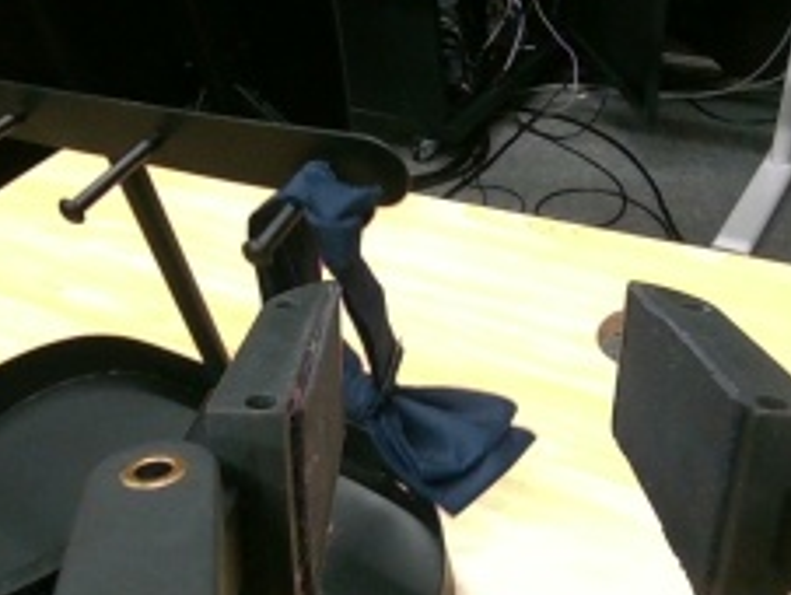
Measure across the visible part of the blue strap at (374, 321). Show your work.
Actual size ≈ 11.3 cm
Opposite edges: (283, 189), (488, 485)
Size in the image = √((488 - 283)² + (485 - 189)²) = 360 px
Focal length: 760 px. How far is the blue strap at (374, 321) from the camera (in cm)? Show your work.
Distance = focal length · actual size / size in the image = 760 · 11.3 / 360 = 23.9 cm
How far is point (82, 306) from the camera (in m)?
0.502
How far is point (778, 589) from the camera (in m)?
0.078
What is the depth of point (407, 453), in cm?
25.2
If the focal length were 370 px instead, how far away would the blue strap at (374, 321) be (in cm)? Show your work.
Distance = focal length · actual size / size in the image = 370 · 11.3 / 360 = 11.6 cm
